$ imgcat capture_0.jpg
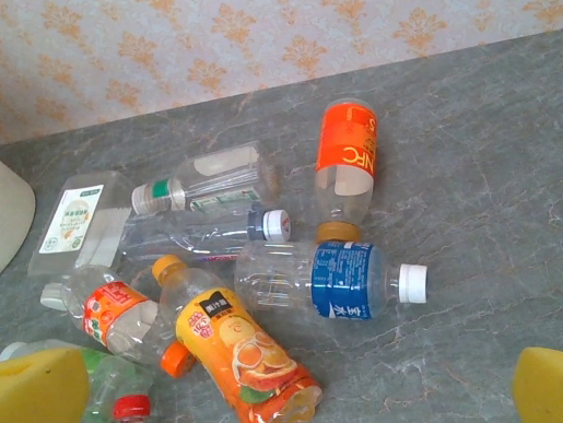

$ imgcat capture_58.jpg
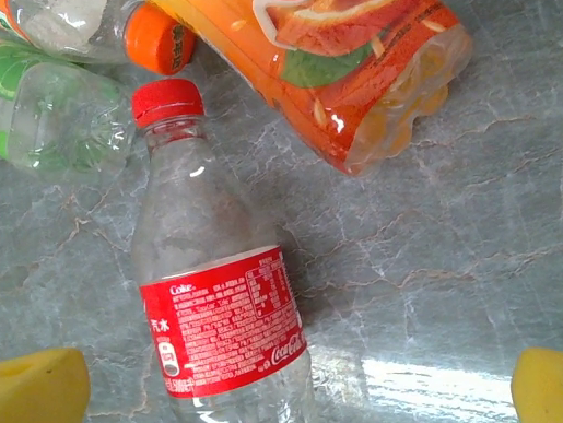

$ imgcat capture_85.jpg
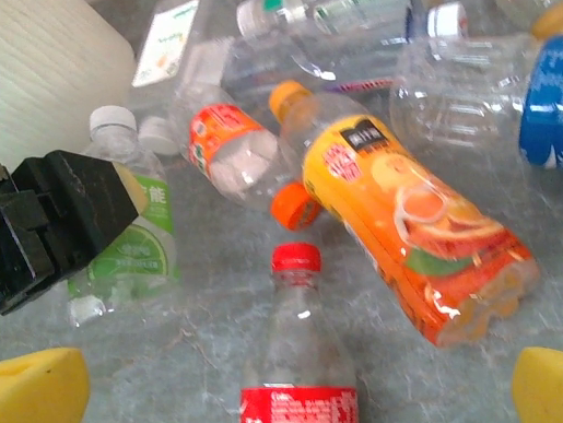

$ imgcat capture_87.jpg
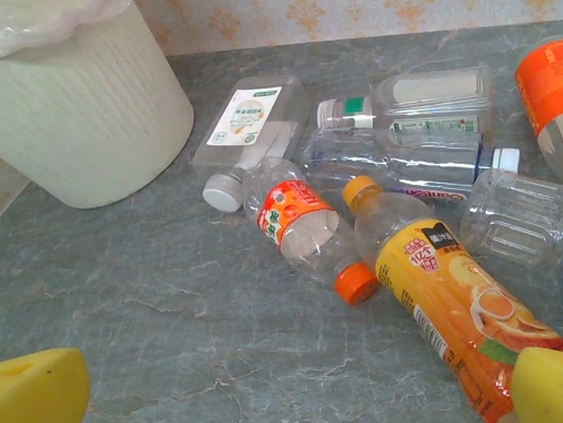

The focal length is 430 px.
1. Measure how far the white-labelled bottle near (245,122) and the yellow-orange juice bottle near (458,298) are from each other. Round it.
11 inches
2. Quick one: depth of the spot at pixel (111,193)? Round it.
21 inches
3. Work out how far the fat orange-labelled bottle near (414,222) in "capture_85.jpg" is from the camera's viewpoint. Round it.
8 inches
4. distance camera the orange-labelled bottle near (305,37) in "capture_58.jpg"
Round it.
5 inches
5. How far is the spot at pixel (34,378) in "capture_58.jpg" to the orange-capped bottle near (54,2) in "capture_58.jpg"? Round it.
7 inches
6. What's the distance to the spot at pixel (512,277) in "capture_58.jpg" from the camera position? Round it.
6 inches
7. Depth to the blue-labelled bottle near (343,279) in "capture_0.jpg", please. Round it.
13 inches
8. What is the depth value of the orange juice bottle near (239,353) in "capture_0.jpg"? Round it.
13 inches
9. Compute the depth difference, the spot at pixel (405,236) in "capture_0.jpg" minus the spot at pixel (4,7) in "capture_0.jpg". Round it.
-6 inches
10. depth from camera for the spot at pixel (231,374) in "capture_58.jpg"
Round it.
6 inches
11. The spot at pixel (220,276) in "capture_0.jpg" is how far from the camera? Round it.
17 inches
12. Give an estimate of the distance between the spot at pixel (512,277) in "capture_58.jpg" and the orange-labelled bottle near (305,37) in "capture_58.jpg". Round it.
5 inches
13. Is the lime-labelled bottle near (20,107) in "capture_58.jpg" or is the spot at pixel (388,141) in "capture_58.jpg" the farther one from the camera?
the lime-labelled bottle near (20,107) in "capture_58.jpg"
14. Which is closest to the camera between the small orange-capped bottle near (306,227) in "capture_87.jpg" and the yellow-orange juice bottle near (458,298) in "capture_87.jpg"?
the yellow-orange juice bottle
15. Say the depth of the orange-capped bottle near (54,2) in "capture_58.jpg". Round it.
8 inches
